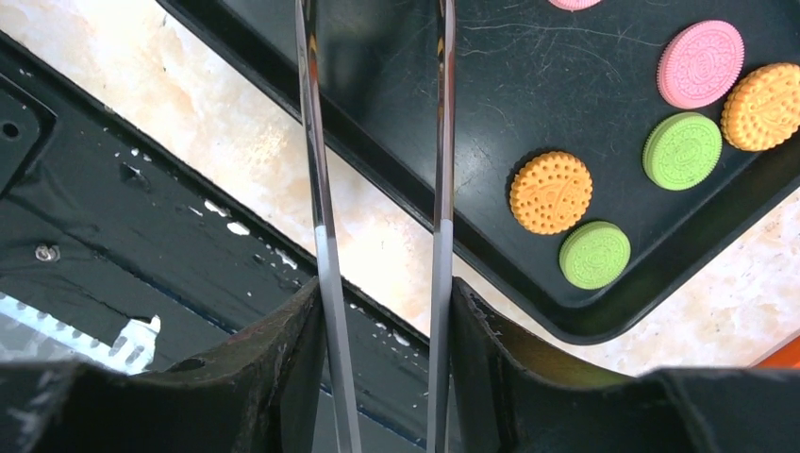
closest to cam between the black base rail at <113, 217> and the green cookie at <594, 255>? the black base rail
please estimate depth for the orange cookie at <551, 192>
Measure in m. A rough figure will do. 0.23 m
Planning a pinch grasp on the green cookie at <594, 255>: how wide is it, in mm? 44 mm
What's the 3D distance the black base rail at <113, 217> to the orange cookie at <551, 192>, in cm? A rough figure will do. 24 cm
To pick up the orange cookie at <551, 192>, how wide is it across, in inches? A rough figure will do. 2 in
